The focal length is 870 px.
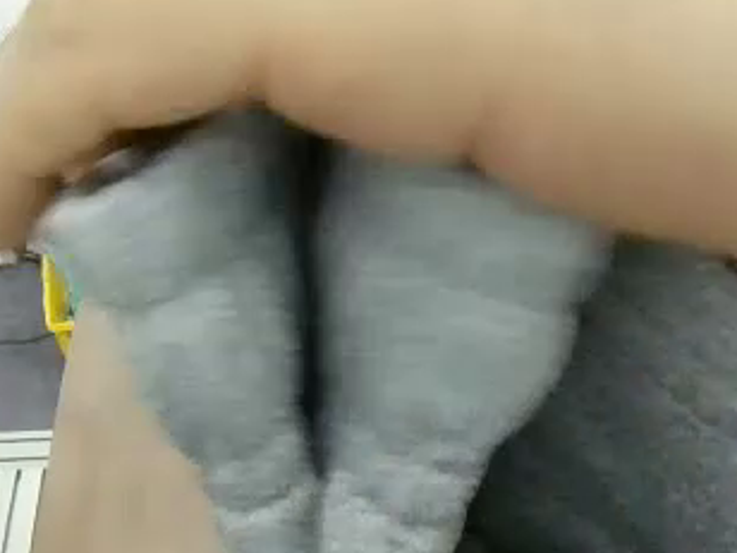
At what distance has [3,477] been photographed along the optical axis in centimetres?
86.2

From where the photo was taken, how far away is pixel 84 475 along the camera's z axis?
2.230 feet

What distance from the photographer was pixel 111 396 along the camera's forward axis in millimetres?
762

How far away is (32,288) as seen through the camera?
2424 mm

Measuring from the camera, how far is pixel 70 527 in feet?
2.081
